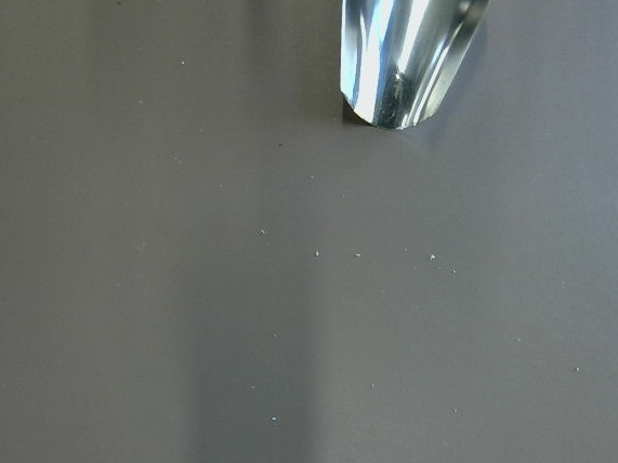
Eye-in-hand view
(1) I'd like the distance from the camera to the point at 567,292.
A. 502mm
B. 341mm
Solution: B.
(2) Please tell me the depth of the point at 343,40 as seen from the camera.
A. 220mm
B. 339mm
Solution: B.
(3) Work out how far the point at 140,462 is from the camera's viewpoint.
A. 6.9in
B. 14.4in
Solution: B.
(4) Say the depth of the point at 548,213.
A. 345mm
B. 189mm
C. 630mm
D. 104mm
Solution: A.
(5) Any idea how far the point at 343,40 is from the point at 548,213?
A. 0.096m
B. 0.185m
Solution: B.
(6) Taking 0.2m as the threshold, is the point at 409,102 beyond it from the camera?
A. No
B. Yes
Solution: B.
